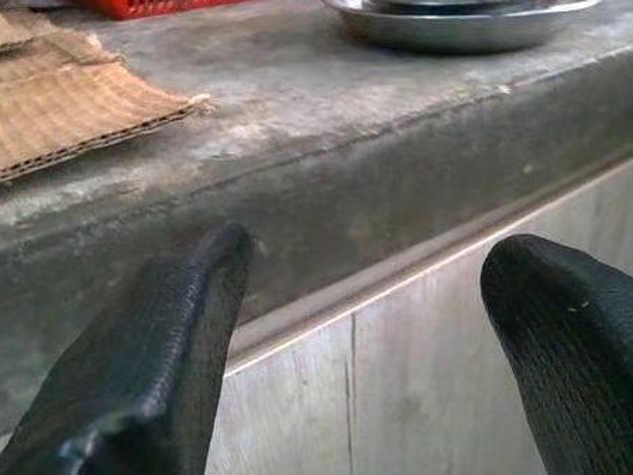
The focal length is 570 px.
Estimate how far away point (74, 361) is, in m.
0.064
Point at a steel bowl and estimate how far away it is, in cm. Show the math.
Location: (516, 26)
Edge pixels: (345, 21), (580, 13)
Size in the image = √((580 - 345)² + (21 - 13)²) = 235 px
True size ≈ 14.7 cm
Depth = focal length · true size / size in the image = 570 · 14.7 / 235 = 35.7 cm
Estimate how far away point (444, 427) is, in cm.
41.0
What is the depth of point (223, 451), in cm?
27.9
